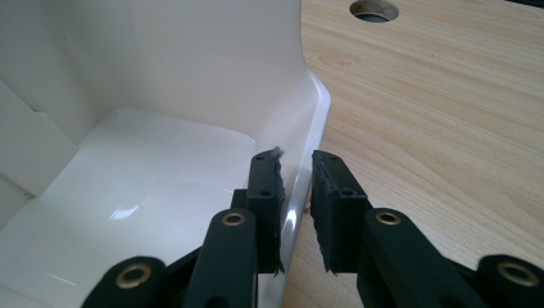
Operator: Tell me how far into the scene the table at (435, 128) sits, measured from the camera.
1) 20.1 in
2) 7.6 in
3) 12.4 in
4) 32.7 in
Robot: 2
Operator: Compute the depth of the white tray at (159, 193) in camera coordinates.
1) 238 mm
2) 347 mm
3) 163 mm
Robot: 3
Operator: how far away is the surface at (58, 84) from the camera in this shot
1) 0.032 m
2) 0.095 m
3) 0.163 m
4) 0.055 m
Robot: 3
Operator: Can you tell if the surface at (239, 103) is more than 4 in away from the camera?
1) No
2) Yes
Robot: 2
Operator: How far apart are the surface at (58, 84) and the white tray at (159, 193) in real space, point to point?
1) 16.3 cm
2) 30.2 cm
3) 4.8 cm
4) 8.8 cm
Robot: 4
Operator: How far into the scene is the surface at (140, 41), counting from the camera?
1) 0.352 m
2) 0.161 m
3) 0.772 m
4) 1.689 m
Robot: 2
